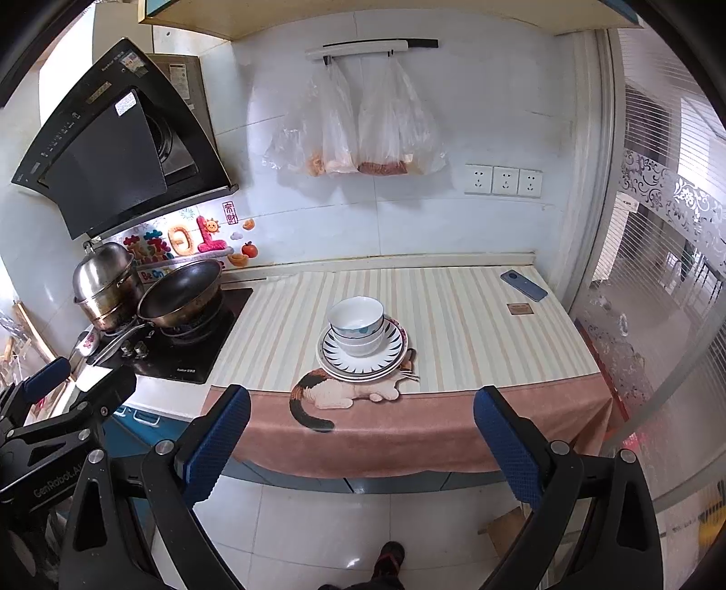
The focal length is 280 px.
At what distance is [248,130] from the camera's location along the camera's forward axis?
61.5 centimetres

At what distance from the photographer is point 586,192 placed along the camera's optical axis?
1.726ft

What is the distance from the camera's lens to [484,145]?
61.8cm

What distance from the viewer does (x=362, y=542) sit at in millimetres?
828

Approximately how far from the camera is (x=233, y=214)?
79.2 cm

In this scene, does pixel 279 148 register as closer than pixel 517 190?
Yes

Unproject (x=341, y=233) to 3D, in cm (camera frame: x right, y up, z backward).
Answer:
(-6.1, 22.4, -83.4)

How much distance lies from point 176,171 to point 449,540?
158.8 cm

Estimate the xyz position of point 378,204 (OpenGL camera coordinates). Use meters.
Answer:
(0.049, 0.294, -0.766)

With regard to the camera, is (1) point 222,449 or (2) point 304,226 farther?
(2) point 304,226

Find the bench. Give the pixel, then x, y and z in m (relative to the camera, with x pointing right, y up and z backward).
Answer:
(453,327), at (0.225, -0.048, -0.663)

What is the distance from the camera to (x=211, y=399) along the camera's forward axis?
0.56 meters

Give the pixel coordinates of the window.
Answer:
[671,254]

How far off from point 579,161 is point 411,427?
2.577ft

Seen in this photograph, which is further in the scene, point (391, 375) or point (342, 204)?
point (342, 204)

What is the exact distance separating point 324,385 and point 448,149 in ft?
2.18

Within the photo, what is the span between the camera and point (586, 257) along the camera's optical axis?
2.036 ft

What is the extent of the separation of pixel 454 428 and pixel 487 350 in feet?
0.70

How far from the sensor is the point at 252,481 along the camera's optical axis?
97.6 centimetres
